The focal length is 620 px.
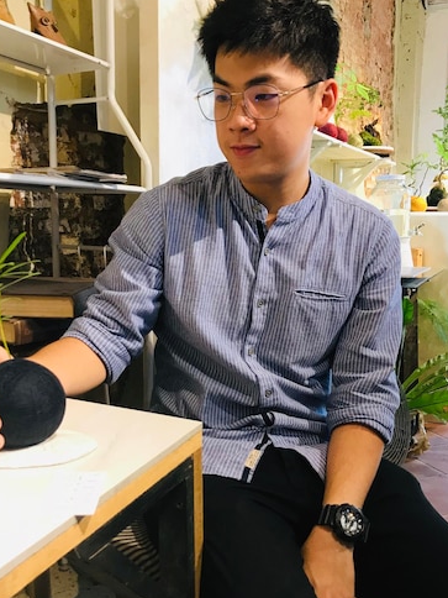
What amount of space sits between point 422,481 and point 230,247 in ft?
5.90

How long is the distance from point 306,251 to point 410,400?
172cm

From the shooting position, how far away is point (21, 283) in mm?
1381

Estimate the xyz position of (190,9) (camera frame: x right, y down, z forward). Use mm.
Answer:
(-92, -786, 1717)

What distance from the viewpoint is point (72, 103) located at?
1548 millimetres

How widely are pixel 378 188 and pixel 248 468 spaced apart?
2.91 meters

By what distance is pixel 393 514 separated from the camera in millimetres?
1076

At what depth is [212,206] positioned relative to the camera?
1.23 m

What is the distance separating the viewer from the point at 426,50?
578cm

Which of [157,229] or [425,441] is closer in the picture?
[157,229]

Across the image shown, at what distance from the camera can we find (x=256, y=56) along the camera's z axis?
1119mm

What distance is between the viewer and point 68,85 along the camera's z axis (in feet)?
5.68

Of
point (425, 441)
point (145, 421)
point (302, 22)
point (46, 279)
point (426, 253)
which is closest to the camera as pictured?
point (145, 421)

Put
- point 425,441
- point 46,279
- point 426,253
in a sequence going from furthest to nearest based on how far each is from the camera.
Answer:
point 426,253
point 425,441
point 46,279

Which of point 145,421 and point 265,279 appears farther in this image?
point 265,279

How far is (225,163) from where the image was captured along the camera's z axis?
4.25 ft

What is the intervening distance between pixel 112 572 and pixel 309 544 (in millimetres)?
357

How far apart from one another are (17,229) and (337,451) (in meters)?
0.94

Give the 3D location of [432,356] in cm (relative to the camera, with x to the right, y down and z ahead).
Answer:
(123, 34, 370)

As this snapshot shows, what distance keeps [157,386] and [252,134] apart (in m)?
0.52

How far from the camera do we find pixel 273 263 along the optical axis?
1.19 m

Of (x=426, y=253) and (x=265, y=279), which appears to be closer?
(x=265, y=279)

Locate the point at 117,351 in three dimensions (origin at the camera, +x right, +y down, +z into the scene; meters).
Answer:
(-0.19, 0.09, 1.11)
